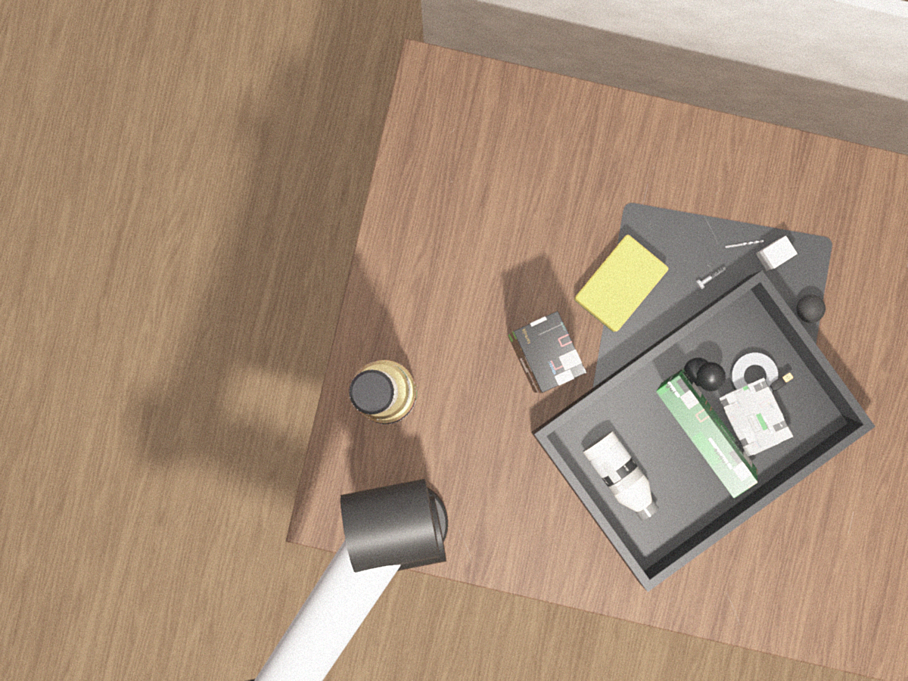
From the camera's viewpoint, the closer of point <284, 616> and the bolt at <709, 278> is the bolt at <709, 278>.
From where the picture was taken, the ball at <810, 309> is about 1.83 m away.
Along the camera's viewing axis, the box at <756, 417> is 1.81 m out.
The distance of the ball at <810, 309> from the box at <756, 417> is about 0.17 m.
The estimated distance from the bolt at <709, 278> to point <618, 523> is 0.37 m.
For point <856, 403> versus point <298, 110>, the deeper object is point <298, 110>.
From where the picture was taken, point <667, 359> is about 1.86 m away.
